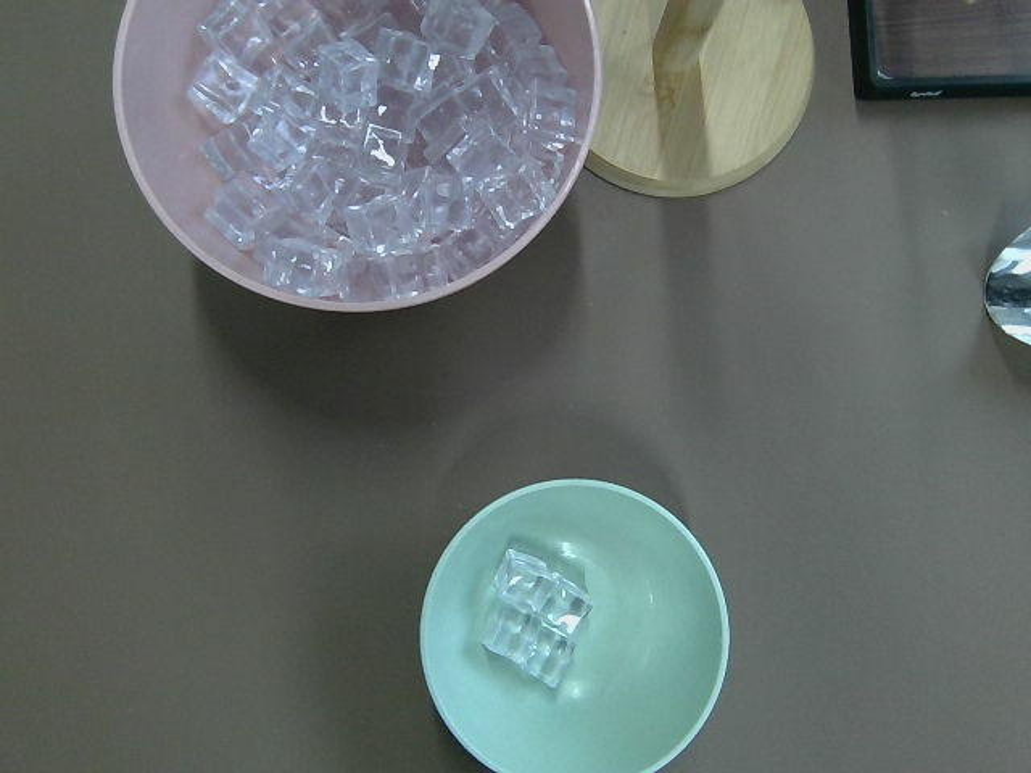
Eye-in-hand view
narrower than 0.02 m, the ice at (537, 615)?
no

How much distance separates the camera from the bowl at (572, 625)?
That's 0.373 m.

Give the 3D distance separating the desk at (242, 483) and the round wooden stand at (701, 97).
Best guess: 0.315 m.

